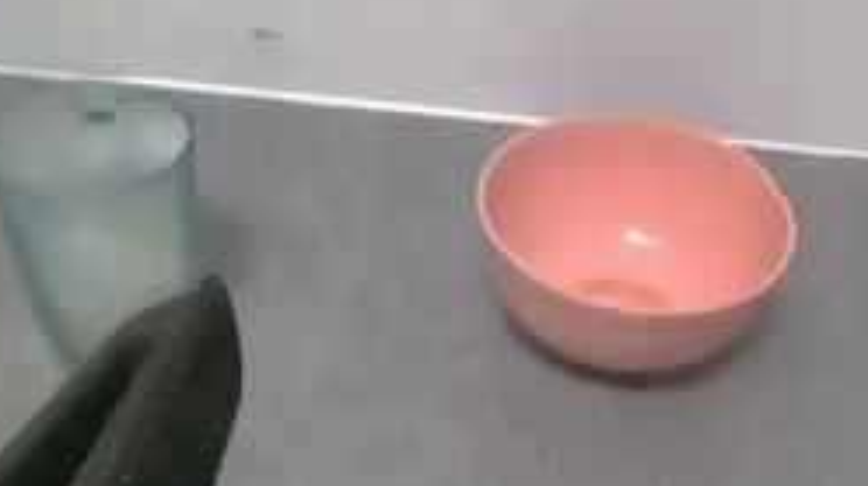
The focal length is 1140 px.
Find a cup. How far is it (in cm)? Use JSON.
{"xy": [89, 222], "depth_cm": 44.6}
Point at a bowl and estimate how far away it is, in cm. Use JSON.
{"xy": [635, 239], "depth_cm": 59.4}
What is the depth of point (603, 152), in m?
0.581
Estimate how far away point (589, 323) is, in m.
0.490
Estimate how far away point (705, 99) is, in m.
0.684
